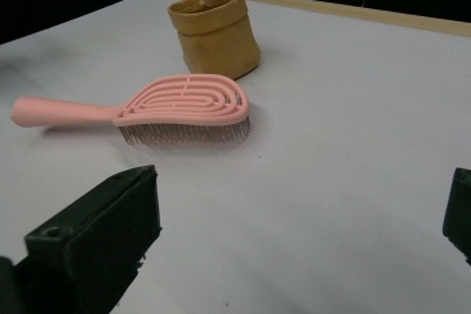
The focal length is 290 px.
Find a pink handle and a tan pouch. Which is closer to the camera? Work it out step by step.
Pink handle: at (37, 111), depth ~ 26.7 cm
Tan pouch: at (221, 50), depth ~ 29.4 cm
Compare the depths: 26.7 < 29.4
Answer: pink handle
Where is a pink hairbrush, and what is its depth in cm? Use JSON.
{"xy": [189, 108], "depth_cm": 23.8}
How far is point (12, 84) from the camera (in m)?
0.39
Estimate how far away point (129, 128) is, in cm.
25.4
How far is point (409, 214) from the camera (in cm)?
18.3
